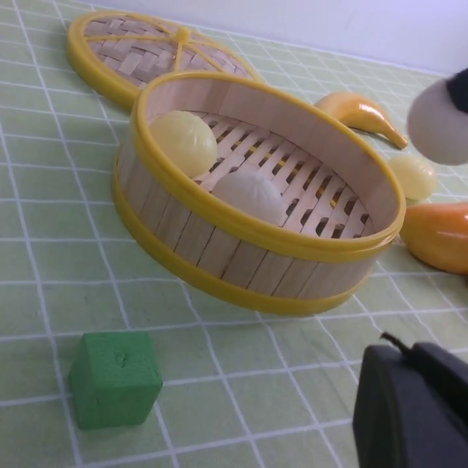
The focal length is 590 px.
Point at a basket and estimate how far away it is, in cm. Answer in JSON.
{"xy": [289, 268], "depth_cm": 37.4}
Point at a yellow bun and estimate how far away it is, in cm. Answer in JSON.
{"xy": [182, 132], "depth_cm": 42.3}
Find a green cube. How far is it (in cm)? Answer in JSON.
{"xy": [116, 381], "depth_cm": 27.3}
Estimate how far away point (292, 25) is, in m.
0.875
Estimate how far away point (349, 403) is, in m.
0.360
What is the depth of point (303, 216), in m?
0.475
